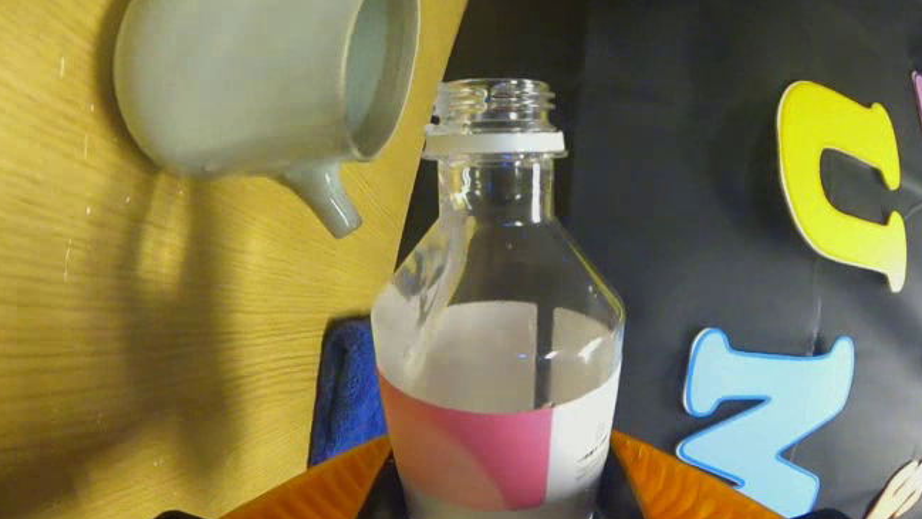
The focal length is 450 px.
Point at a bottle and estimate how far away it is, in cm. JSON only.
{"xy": [497, 310], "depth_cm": 8.2}
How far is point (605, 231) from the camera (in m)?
0.477
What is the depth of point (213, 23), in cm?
7.0
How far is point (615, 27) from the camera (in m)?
0.500
